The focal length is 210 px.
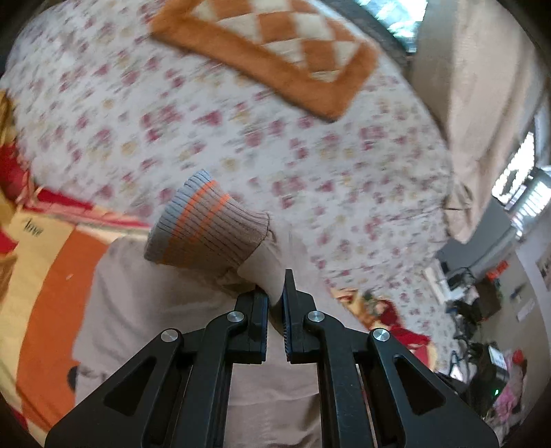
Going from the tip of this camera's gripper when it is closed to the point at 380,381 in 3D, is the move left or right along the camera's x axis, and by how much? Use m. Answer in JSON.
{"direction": "right", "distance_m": 0.036}

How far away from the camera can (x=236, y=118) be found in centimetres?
31.4

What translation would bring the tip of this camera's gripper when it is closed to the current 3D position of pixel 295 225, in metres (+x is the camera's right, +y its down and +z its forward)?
(0.044, -0.036, 0.264)

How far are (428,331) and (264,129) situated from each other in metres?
0.661

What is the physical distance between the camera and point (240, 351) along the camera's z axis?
2.64 inches

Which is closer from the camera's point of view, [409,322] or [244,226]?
[244,226]

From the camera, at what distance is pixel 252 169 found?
34.7 centimetres

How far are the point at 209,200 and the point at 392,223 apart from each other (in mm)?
547

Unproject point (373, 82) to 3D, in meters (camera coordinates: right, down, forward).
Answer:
(0.212, -0.302, 0.333)

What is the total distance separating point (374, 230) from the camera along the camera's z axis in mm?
489

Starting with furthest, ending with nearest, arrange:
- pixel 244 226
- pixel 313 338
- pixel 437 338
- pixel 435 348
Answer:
1. pixel 437 338
2. pixel 435 348
3. pixel 244 226
4. pixel 313 338

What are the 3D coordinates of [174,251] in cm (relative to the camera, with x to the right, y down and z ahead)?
(-5.5, 1.4, 10.9)

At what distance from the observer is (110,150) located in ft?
0.829

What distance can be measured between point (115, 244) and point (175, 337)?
0.833ft

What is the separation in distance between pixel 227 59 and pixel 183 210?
0.305 meters

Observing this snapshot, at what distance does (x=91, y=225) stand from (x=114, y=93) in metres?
0.228

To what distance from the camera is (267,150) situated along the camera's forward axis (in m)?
0.349

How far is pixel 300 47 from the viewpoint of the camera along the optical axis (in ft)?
0.880

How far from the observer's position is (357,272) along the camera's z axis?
49.0 centimetres

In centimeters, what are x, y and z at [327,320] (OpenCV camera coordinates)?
(2.2, 3.8, 7.8)

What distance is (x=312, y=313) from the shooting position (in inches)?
3.22

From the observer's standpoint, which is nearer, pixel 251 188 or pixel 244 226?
pixel 244 226

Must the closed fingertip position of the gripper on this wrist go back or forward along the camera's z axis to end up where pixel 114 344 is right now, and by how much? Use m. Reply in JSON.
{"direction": "forward", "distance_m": 0.024}

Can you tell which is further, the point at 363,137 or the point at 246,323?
the point at 363,137

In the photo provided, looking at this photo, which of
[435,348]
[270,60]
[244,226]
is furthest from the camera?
[435,348]

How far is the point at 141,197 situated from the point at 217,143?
0.152 metres

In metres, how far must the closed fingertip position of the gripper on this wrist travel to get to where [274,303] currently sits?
0.030
